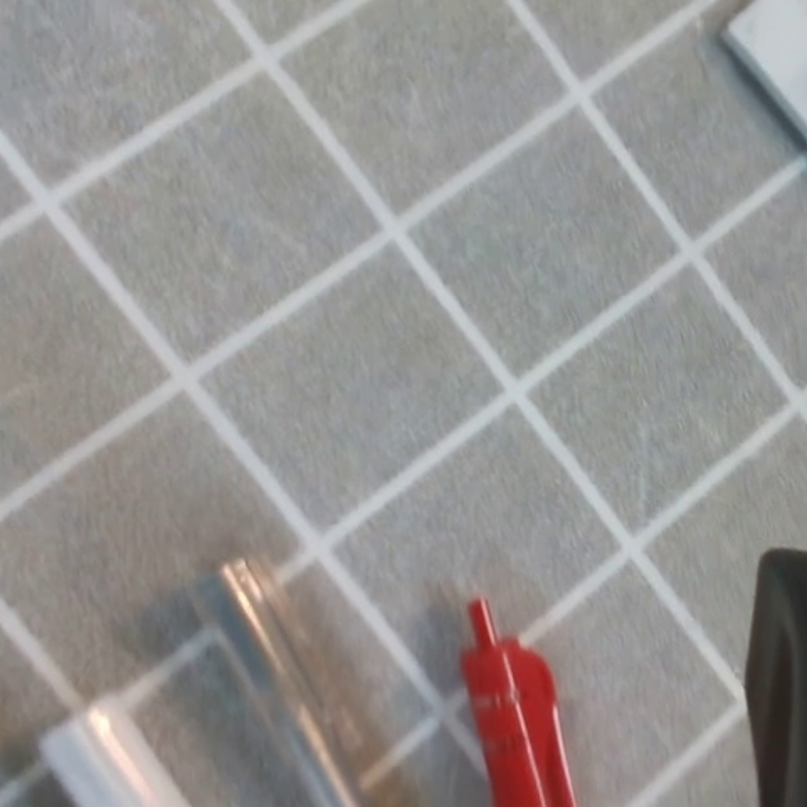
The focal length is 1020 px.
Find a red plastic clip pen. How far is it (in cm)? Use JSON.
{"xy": [510, 680], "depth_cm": 18.5}
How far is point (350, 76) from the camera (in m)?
0.196
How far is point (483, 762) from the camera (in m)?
0.191
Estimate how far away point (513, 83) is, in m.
0.204
